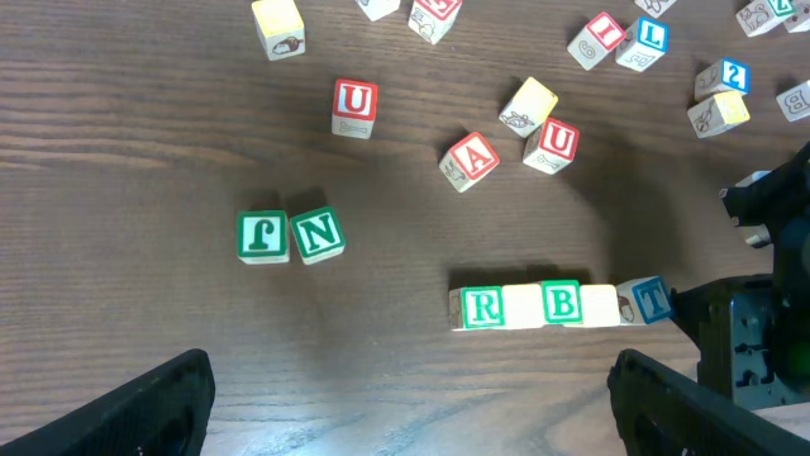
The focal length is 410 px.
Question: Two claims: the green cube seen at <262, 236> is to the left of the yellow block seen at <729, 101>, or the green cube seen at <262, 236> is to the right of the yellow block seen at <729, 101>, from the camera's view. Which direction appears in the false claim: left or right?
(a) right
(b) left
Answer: (a)

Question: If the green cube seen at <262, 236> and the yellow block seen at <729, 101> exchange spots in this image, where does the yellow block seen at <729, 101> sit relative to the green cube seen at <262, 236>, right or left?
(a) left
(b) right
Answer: (a)

